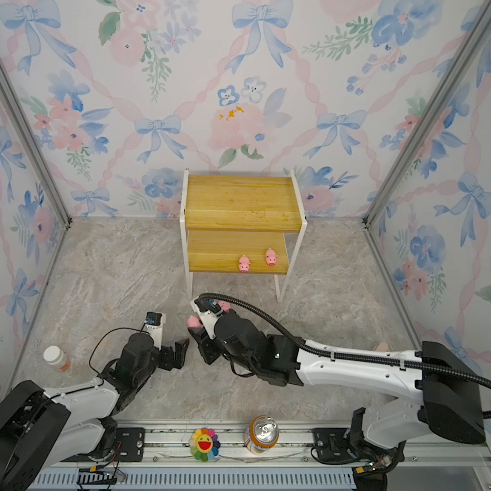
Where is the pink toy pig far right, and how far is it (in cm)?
(271, 255), 88.4 cm
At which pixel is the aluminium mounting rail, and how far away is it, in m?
(179, 455), 0.747 m
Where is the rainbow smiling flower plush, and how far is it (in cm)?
(205, 443), 75.3 cm
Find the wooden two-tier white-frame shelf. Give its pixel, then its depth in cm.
(233, 224), 75.9 cm
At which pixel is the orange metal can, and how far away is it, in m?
(262, 435), 0.673 m
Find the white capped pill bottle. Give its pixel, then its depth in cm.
(54, 355), 81.9 cm
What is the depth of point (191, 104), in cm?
92.8
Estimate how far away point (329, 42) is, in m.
0.801
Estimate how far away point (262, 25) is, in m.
0.779
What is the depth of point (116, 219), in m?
1.234
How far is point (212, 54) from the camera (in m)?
0.831
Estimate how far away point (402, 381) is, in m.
0.444
